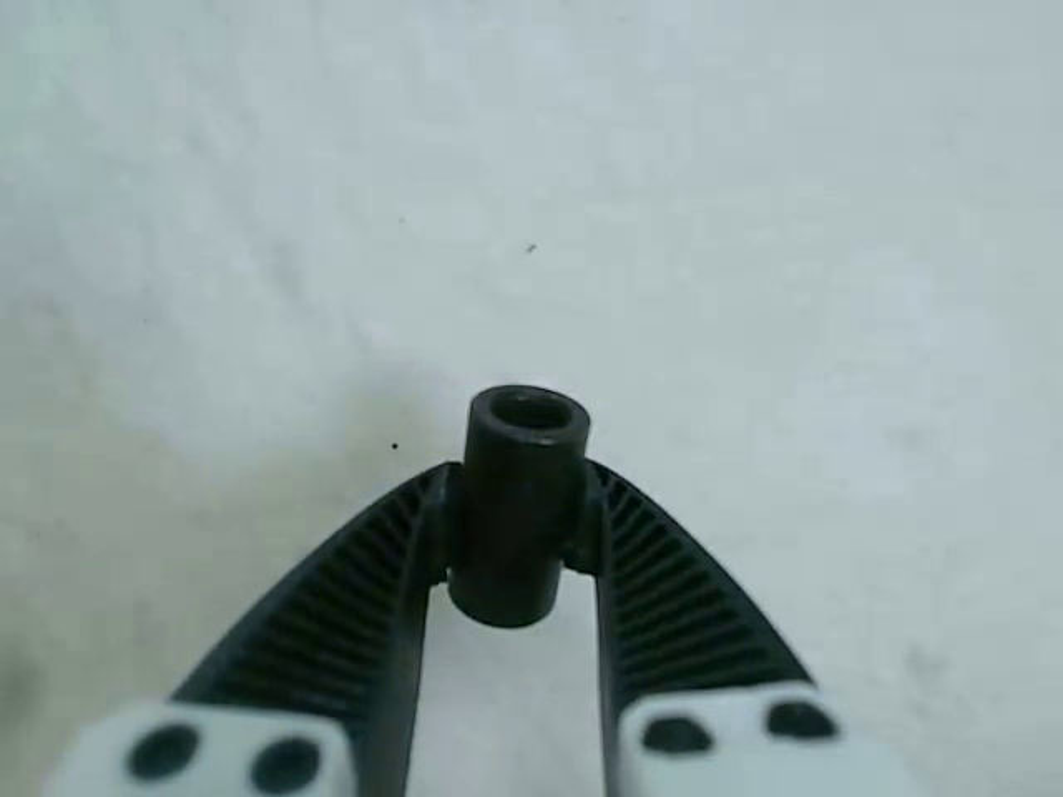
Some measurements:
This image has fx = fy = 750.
Input: From the camera's point of view, which is nearer: the black sleeve or the white table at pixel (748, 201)?
Output: the black sleeve
Input: Let's figure out how wide the black sleeve is.
Output: 2.3 cm
Input: The black sleeve length?
Output: 4.1 cm
